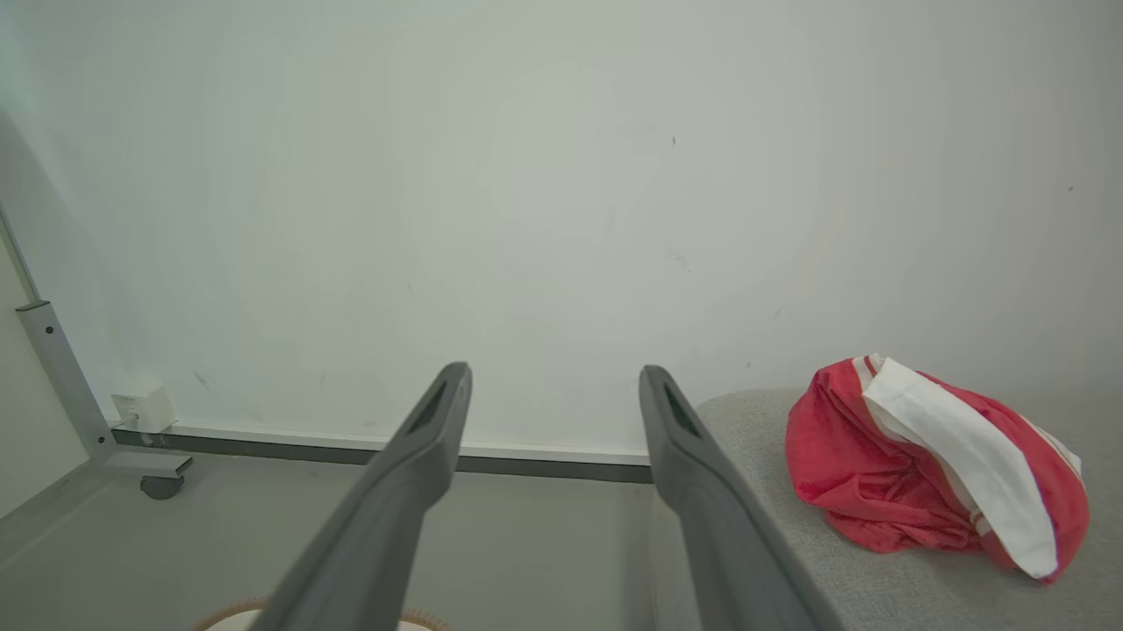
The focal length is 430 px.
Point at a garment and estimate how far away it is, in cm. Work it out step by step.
Pixel: (930, 460)
Opposite edges: (906, 550), (970, 391)
Apparent size = √((970 − 906)² + (550 − 391)²) = 171 px
Real size ≈ 10.5 cm
Depth = focal length × real size ÷ apparent size = 430 × 10.5 ÷ 171 = 26.4 cm
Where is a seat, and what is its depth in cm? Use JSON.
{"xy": [878, 597], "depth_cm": 24.1}
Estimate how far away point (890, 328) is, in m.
0.646
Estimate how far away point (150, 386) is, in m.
0.843
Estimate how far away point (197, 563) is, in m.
0.667
